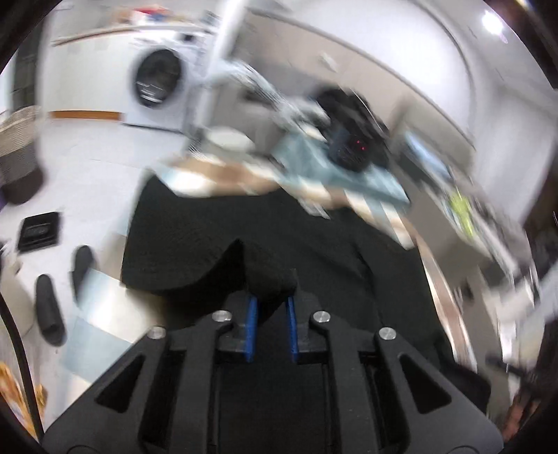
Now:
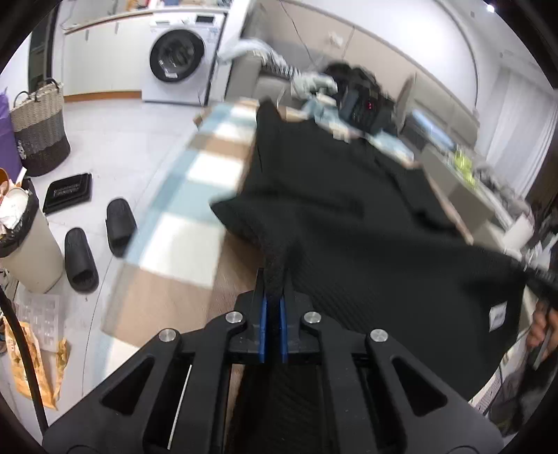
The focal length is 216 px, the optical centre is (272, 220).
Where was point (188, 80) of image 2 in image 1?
[170, 105]
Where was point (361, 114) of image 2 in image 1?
[352, 155]
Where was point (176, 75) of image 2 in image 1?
[157, 99]
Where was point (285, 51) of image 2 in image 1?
[273, 74]
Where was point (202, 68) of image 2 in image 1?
[185, 93]
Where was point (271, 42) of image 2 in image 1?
[259, 64]
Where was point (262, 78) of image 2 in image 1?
[246, 105]
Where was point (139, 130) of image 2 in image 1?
[115, 160]
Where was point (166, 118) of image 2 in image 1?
[144, 147]
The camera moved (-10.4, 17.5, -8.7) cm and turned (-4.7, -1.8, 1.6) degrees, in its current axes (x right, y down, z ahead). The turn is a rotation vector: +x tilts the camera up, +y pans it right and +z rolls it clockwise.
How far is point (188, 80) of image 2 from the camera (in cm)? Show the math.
In image 1: (170, 105)
Lens distortion: too large to triangulate
Estimated depth: about 149.4 cm
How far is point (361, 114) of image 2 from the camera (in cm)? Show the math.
In image 1: (352, 155)
Lens distortion: too large to triangulate
Estimated depth: about 99.9 cm
